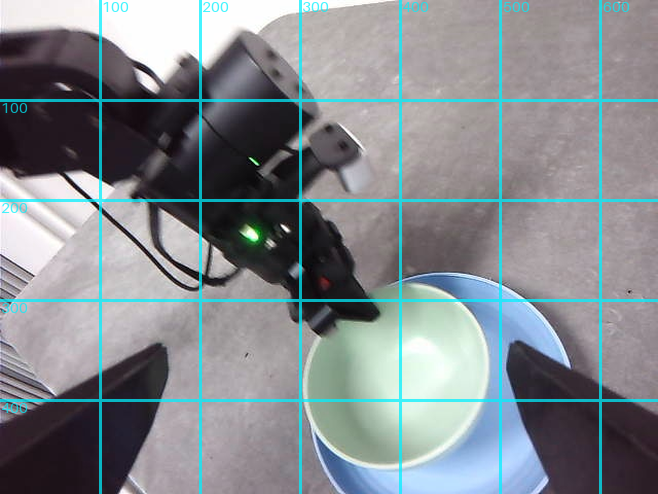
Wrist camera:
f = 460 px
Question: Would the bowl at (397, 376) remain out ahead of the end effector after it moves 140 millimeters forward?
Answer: yes

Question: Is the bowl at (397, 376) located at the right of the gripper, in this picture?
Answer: yes

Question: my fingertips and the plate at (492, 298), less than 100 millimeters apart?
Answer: no

